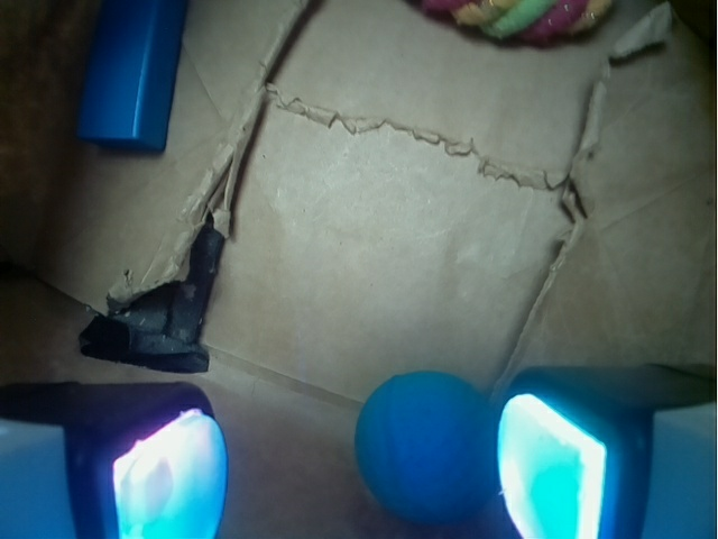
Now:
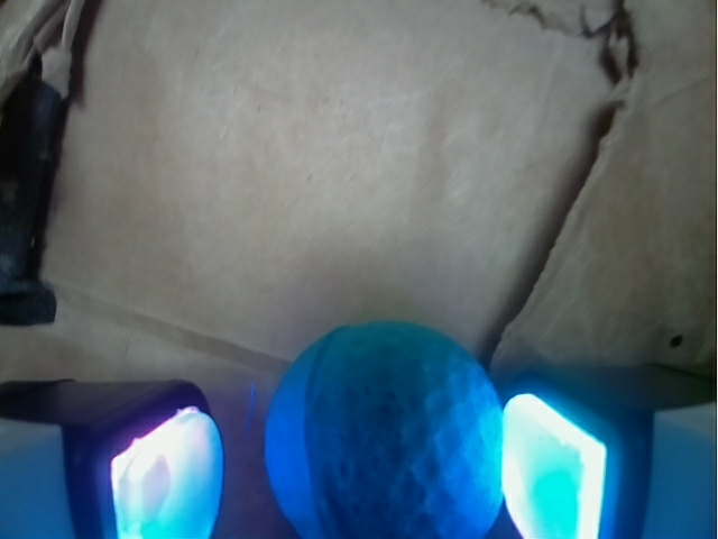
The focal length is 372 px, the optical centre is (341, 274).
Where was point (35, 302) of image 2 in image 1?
[195, 358]
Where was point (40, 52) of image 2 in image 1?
[212, 212]
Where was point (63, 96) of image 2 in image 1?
[225, 237]
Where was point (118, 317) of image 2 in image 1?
[249, 369]
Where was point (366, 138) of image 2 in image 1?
[406, 261]
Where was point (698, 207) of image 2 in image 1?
[645, 296]
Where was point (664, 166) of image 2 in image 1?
[614, 270]
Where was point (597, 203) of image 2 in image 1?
[562, 298]
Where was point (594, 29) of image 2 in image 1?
[553, 186]
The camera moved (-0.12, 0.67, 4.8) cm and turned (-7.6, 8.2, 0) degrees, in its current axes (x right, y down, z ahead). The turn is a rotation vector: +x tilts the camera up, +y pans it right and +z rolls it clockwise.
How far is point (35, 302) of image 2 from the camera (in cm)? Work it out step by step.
Match in image 1: (195, 358)
Lens distortion: too large to triangulate
Estimated depth: about 8.0 cm
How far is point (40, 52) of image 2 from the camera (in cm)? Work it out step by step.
Match in image 1: (212, 212)
Lens distortion: too large to triangulate
Estimated depth: about 6.5 cm
